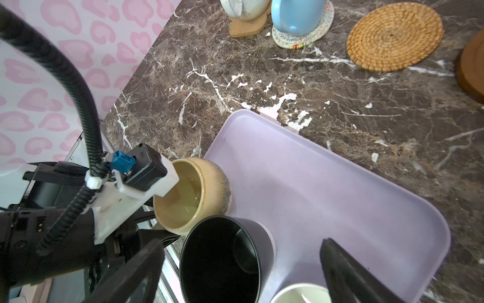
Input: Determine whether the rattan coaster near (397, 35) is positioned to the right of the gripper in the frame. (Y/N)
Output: Y
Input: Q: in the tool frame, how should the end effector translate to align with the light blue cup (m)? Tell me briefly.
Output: Roughly 0.089m to the right and 0.144m up.
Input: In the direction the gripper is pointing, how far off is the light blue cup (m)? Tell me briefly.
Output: 0.255m more.
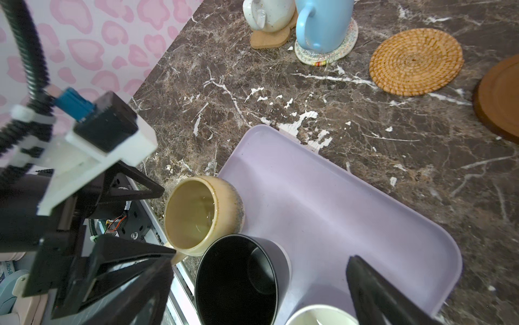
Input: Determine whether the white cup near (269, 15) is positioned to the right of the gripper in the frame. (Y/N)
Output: Y
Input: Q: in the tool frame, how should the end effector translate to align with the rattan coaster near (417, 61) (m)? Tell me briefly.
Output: Roughly 0.230m to the right and 0.091m up.
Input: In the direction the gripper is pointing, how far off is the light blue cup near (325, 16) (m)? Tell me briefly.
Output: 0.244m more.
